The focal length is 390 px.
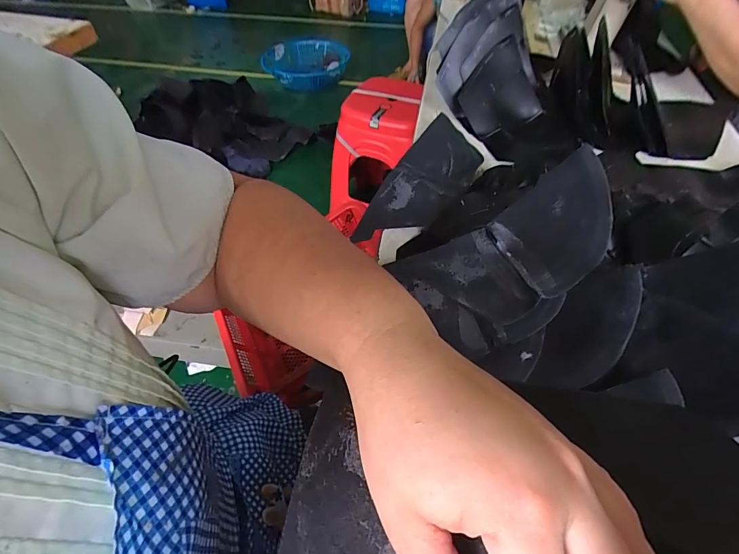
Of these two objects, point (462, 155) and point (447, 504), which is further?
point (462, 155)

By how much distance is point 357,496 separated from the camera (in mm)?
172

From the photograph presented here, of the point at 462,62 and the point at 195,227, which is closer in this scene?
the point at 195,227

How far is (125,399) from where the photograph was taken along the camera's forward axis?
178 millimetres

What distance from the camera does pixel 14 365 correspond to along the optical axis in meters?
0.150

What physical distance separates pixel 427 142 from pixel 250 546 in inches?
21.90

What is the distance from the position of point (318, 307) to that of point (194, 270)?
10.4 centimetres

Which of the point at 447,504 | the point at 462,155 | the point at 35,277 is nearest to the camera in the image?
the point at 447,504

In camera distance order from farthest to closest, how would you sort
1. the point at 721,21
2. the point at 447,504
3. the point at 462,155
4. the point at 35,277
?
1. the point at 721,21
2. the point at 462,155
3. the point at 35,277
4. the point at 447,504

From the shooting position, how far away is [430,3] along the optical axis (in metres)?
1.977

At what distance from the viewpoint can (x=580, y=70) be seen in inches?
23.39

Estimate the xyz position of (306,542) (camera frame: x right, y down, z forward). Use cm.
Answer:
(-2.7, 11.3, 16.5)

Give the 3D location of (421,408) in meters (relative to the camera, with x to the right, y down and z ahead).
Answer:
(0.018, 0.046, 0.134)

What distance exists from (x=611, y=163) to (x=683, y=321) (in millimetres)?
265

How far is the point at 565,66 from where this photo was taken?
0.623 metres

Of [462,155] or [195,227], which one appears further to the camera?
[462,155]

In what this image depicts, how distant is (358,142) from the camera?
4.369 feet

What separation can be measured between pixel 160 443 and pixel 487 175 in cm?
50.5

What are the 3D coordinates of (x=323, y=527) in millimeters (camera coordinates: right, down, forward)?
(-20, 108, 167)

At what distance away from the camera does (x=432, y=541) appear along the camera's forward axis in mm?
133

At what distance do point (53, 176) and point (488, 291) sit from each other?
0.380m

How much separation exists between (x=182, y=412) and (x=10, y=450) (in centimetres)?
7.4

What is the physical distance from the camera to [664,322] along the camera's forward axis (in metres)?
0.353
